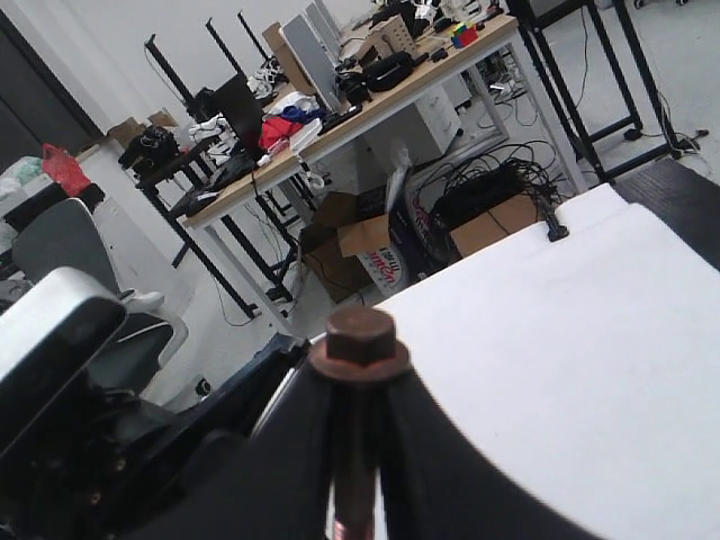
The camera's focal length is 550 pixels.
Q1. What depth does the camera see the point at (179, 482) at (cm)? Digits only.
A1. 19.1

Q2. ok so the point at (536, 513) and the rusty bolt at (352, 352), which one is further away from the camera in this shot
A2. rusty bolt at (352, 352)

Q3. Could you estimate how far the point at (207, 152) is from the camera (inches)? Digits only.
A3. 96.4

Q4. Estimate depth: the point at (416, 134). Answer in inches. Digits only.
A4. 125.1

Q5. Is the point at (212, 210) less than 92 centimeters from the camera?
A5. nope

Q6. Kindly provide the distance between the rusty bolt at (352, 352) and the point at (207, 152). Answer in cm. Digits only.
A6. 247.6

